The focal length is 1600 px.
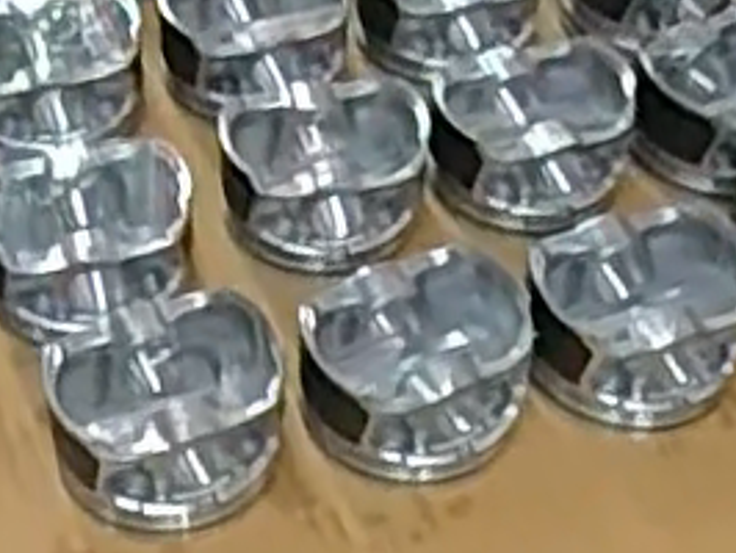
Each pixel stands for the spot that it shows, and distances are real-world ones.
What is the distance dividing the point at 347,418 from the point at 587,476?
9.9 cm

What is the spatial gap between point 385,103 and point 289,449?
155 millimetres

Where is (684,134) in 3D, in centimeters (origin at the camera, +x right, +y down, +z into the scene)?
(12.9, -5.8, 65.6)

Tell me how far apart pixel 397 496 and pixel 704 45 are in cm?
25.0

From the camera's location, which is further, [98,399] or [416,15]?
[416,15]

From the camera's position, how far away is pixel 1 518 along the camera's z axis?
1.836 feet

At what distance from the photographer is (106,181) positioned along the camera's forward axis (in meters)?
0.623

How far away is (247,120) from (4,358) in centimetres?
13.6

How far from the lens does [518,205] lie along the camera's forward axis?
2.128 ft

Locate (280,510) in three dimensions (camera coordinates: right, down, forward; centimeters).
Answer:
(-3.1, 8.1, 56.1)

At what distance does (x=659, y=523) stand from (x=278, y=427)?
0.143 meters

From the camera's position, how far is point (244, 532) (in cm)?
55.6

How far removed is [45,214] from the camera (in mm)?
615

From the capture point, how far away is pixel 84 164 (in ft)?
2.031

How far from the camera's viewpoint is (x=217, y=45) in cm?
67.2

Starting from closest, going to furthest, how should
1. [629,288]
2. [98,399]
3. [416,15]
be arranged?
[98,399], [629,288], [416,15]

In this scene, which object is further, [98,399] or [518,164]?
[518,164]

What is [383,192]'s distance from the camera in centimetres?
63.2

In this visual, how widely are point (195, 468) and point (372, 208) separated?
14.0cm

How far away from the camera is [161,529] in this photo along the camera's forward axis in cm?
55.1

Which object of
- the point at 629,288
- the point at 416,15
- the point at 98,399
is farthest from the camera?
the point at 416,15

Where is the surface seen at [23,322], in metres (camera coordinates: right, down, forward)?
(-0.130, 0.017, 0.600)
